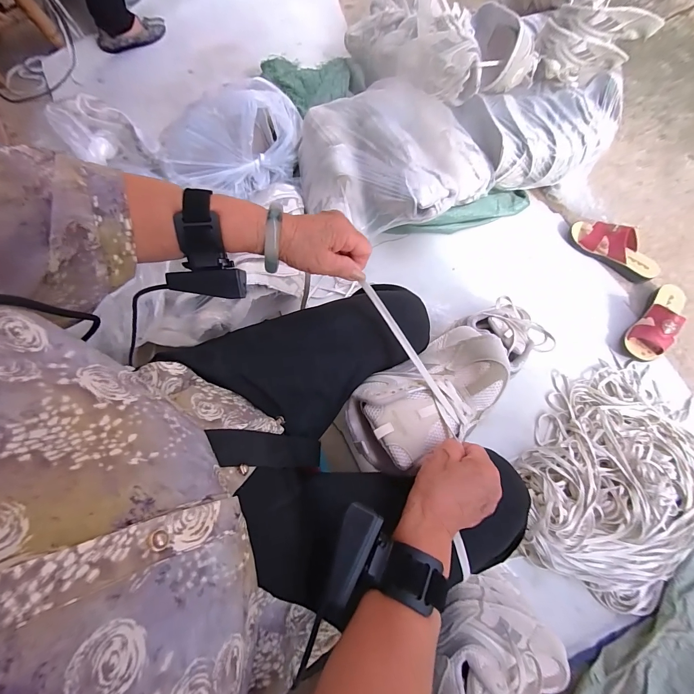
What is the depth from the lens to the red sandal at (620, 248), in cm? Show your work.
Edges: (573, 223), (659, 274)
Actual size across the line of sight ≈ 25.6 cm
Apparent size = sqrt((659 - 573)^2 + (274 - 223)^2) = 100 px
Focal length ≈ 340 px
Distance = focal length * actual size / apparent size = 340 * 25.6 / 100 = 87.0 cm
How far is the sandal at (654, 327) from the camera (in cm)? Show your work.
Edges: (682, 290), (633, 358)
Actual size across the line of sight ≈ 20.0 cm
Apparent size = sqrt((682 - 633)^2 + (358 - 290)^2) = 84 px
Distance = focal length * actual size / apparent size = 340 * 20.0 / 84 = 81.0 cm
